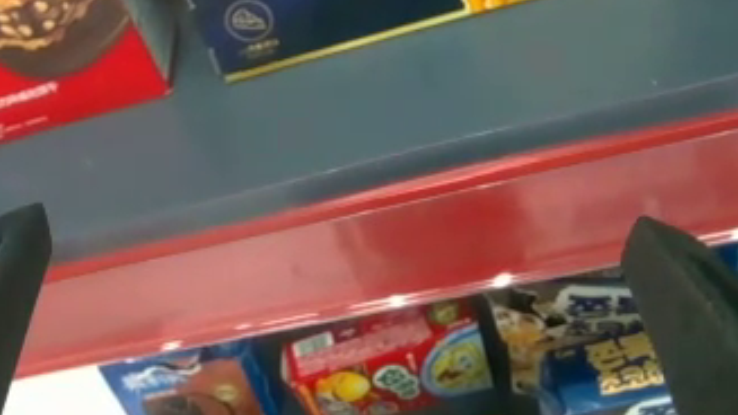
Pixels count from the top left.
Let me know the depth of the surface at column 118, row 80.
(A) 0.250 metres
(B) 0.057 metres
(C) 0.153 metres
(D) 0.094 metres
A
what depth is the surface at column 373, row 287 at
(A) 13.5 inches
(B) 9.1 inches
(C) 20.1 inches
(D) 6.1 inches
B
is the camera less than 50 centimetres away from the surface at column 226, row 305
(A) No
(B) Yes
B
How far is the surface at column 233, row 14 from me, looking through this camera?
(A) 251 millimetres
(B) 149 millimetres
A
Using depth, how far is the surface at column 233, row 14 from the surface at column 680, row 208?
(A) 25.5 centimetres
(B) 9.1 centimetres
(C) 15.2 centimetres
C
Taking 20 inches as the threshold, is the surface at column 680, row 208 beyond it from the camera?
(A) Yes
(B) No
B
